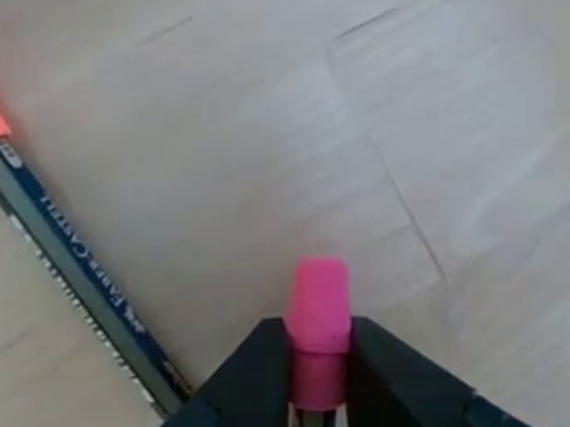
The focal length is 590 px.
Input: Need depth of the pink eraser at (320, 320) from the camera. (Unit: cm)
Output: Close to 9.8 centimeters.
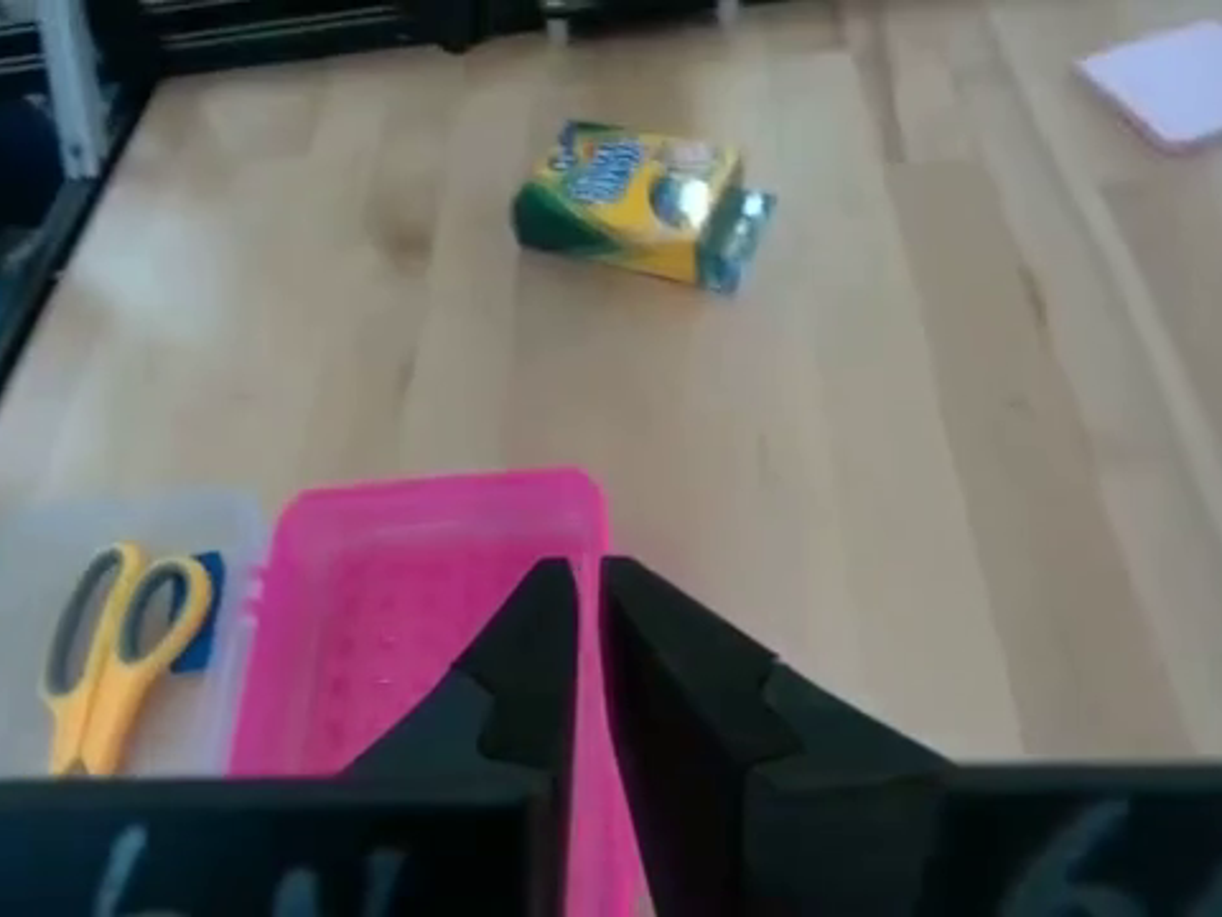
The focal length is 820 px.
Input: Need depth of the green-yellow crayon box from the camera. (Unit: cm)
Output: Close to 39.9 centimeters.
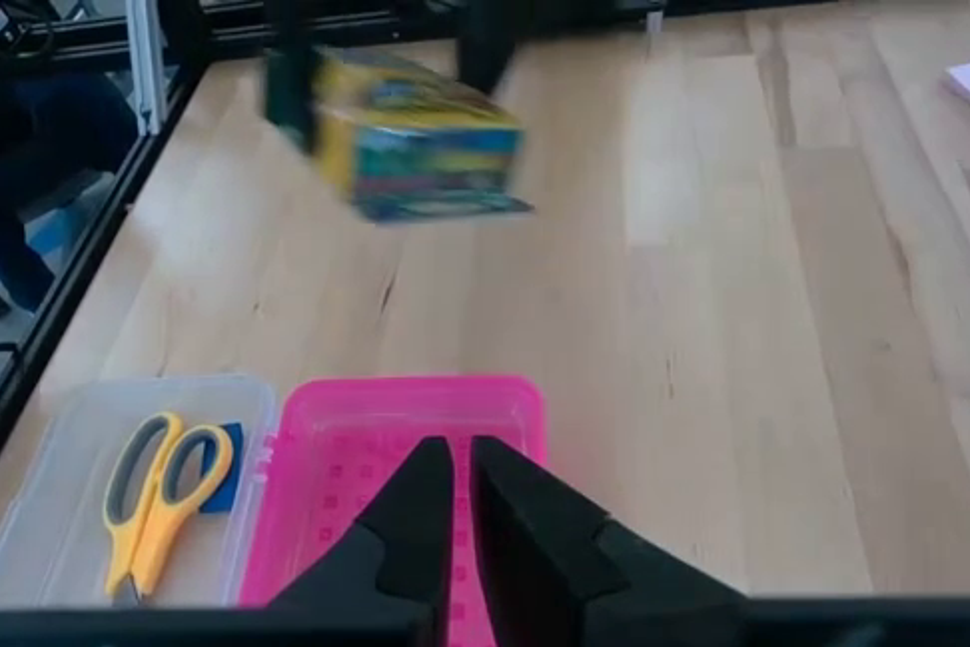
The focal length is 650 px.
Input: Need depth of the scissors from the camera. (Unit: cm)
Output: Close to 33.5 centimeters.
